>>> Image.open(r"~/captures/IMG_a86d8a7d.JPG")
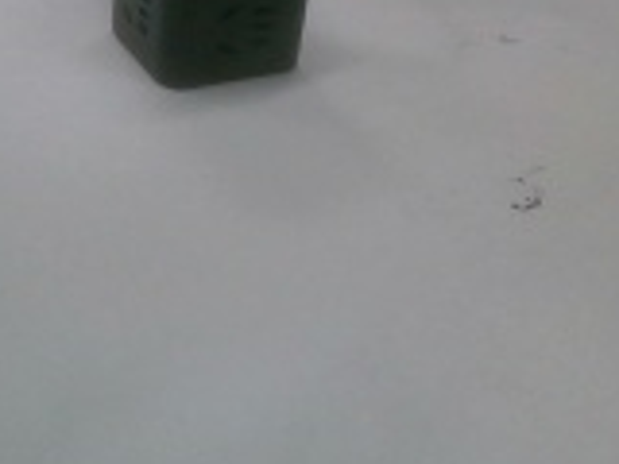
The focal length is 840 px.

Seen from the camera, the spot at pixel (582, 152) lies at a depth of 30.7 cm.
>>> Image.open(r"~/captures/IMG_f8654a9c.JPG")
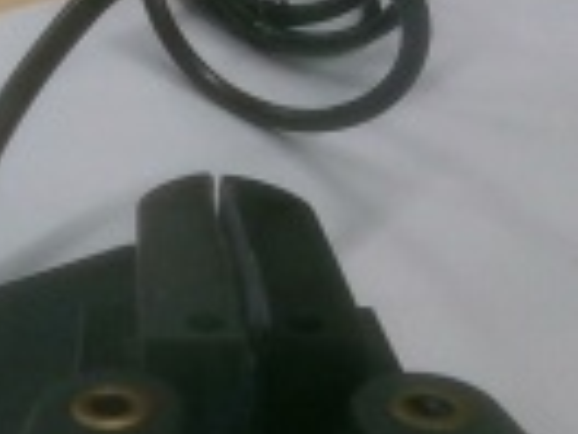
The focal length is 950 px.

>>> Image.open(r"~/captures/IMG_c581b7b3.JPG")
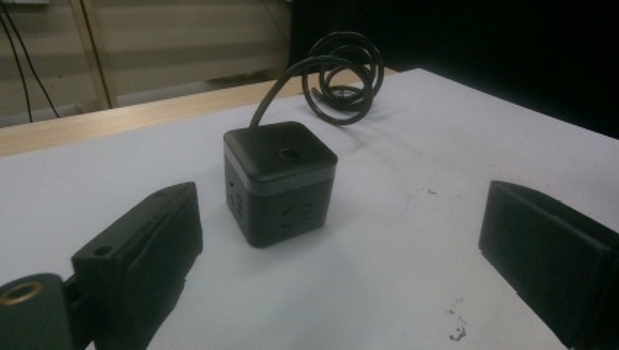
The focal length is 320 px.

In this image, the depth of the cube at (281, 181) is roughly 18.0 cm.
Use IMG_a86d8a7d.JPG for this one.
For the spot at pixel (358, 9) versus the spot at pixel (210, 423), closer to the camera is the spot at pixel (210, 423).
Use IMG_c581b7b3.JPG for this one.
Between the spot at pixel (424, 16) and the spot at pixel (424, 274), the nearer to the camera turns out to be the spot at pixel (424, 274).
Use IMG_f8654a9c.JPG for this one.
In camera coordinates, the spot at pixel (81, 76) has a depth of 28.6 cm.
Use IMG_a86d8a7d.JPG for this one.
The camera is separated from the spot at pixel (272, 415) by 19.2 cm.
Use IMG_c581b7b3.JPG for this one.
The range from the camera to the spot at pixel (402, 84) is 49.7 cm.
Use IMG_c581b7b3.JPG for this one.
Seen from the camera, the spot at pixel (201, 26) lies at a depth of 141.1 cm.
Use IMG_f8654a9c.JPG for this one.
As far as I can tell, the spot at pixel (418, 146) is 30.5 cm from the camera.
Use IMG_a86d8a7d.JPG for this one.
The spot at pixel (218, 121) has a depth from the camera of 28.5 cm.
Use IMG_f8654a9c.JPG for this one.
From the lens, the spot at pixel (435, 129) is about 31.4 cm away.
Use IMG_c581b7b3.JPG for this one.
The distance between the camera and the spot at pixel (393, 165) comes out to 30.6 cm.
